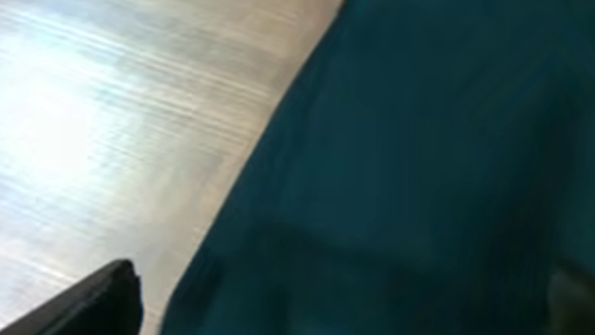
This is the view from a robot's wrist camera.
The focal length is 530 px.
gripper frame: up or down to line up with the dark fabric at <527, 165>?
down
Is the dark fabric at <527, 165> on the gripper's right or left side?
right
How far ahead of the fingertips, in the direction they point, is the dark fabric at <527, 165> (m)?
0.133
